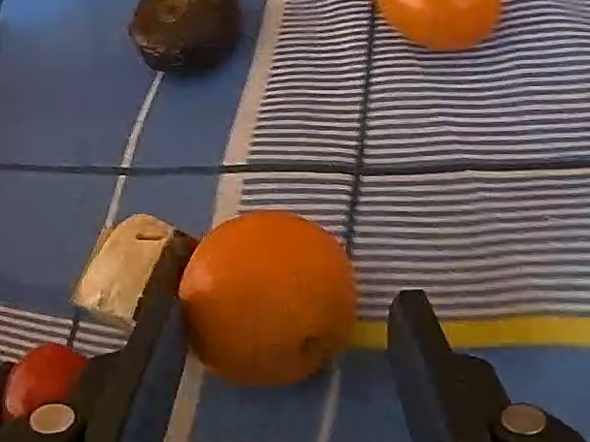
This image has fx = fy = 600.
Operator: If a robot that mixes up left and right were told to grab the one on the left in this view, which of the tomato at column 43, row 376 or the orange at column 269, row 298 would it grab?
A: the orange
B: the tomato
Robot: A
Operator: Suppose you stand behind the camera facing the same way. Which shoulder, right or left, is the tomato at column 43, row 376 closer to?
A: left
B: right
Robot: A
